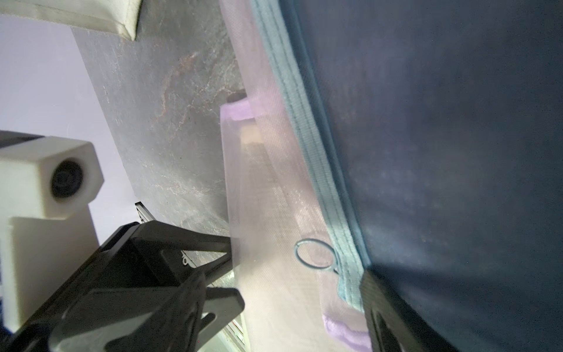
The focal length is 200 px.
Which one's further back, the surface at (310, 196) or the surface at (262, 169)? The surface at (262, 169).
From where this photo was taken, how far away is the surface at (79, 96) (centimetres)? Round it. It's 51 centimeters away.
Estimate the distance between the camera and the surface at (416, 62). (in centimetres) Round it. I'd estimate 6 centimeters.
